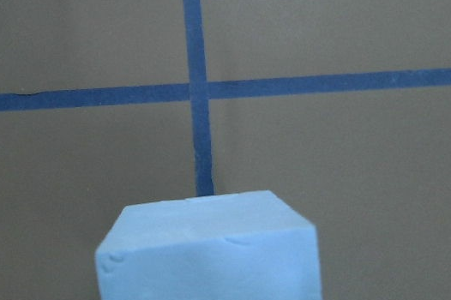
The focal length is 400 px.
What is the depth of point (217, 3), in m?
0.226
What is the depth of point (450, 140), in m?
0.218
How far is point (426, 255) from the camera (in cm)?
21.2
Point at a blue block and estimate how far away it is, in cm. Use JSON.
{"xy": [231, 255], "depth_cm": 11.7}
